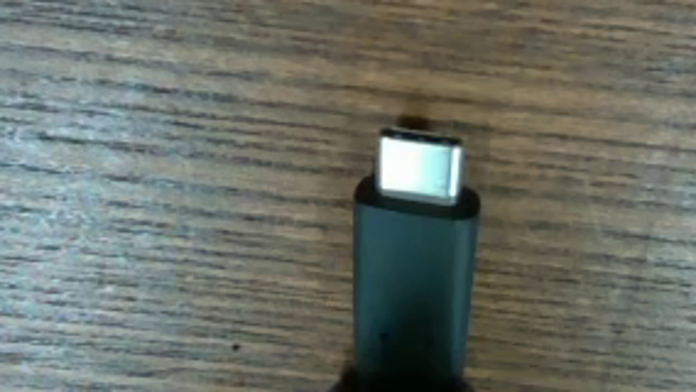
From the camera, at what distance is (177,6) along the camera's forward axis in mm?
74

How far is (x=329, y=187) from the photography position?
8.2 cm

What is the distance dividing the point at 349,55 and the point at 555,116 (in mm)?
21

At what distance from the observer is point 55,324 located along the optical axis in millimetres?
95

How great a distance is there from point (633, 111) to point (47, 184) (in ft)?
0.197

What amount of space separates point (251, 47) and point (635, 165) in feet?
0.129

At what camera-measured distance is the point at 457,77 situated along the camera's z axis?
74mm

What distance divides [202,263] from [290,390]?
0.020 meters

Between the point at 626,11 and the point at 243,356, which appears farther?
the point at 243,356

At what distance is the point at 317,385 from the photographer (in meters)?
0.096

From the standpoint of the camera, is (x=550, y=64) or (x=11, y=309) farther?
(x=11, y=309)

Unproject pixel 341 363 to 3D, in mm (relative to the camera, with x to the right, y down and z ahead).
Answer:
(0, 19, 94)

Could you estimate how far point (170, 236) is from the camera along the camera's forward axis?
0.286 feet

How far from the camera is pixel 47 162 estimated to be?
0.084 metres

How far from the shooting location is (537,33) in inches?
2.81

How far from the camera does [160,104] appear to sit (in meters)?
0.079

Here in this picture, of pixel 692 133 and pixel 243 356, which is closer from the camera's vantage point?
pixel 692 133

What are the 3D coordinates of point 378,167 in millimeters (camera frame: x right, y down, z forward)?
(3, -3, 79)

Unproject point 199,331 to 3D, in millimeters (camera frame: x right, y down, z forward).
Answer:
(-17, 15, 94)

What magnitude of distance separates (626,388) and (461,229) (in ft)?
0.103
